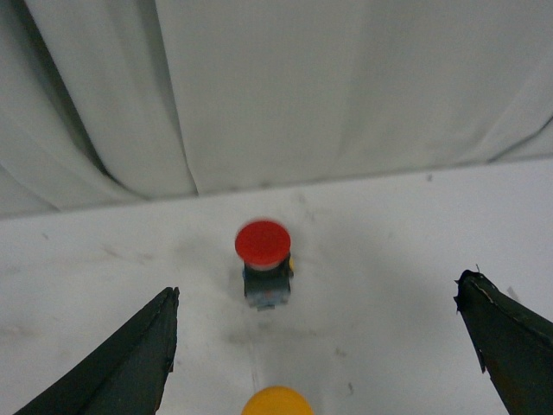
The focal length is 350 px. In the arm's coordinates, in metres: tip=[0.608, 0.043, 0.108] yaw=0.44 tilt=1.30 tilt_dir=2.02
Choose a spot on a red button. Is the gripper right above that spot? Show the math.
Red button: pixel (263, 259)
Where the gripper would land: (299, 397)
Gap right in the picture: about -0.021 m
Gap up in the picture: about 0.082 m
Picture right, in the arm's axes = (cos(yaw), sin(yaw)) = (cos(0.44), sin(0.44)) = (0.905, 0.426)
Picture up, in the arm's axes = (-sin(yaw), cos(yaw)) = (-0.426, 0.905)
Move = gap right * picture right + gap up * picture up = -0.021 * (0.905, 0.426) + 0.082 * (-0.426, 0.905) = (-0.054, 0.065) m
Target = tip + move = (0.608, 0.043) + (-0.054, 0.065) = (0.554, 0.108) m
Distance to move = sqrt((-0.054)^2 + 0.065^2) = 0.085 m
Lined up (within 0.02 m)? 0.085 >= 0.02, so no
